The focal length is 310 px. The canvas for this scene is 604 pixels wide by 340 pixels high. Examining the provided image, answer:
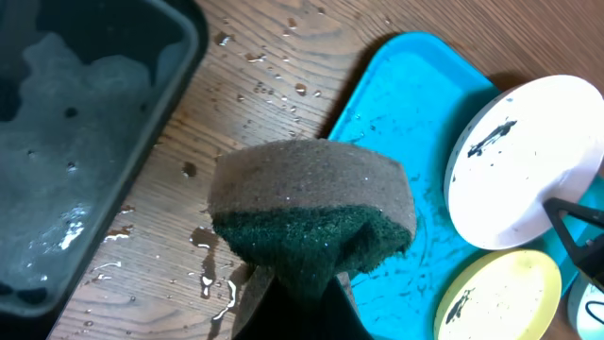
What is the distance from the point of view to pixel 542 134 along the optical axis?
1.035ft

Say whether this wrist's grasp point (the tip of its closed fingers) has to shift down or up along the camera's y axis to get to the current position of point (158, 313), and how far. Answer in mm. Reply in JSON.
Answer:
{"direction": "down", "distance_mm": 93}

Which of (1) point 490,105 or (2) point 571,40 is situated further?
(2) point 571,40

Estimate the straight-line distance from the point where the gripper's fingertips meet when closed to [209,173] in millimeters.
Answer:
175

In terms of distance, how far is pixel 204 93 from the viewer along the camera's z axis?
0.232 metres

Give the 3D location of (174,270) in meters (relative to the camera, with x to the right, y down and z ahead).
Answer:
(-0.112, 0.086, 0.264)

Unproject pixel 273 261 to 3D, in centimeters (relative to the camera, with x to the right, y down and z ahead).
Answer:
(-0.8, 2.3, 7.8)

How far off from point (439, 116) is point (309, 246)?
10.33 inches

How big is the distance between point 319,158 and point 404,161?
0.768 ft

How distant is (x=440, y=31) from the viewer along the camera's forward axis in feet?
0.897

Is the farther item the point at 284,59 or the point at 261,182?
the point at 284,59

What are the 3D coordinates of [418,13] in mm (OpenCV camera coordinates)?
(100, -136, 264)

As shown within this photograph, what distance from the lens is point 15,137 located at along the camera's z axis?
7.98 inches

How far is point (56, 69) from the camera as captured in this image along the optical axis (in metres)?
0.199

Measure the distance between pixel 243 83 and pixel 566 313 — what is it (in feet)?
1.860

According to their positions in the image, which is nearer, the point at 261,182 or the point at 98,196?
the point at 261,182

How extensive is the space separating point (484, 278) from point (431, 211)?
13.6cm

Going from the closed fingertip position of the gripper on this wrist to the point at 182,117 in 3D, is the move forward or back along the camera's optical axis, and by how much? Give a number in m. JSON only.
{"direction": "forward", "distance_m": 0.137}

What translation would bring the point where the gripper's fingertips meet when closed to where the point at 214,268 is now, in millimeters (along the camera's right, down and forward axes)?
(-78, 54, 179)

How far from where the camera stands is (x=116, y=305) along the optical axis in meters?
0.257

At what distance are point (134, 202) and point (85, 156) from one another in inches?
1.87

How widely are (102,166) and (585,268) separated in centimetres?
42.6

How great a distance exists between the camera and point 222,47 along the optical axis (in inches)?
8.94

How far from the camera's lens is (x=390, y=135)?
0.283m

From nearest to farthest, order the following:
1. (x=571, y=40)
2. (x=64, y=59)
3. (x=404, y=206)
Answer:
(x=404, y=206) → (x=64, y=59) → (x=571, y=40)

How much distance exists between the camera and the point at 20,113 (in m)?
0.200

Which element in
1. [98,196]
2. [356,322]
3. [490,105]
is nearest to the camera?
[356,322]
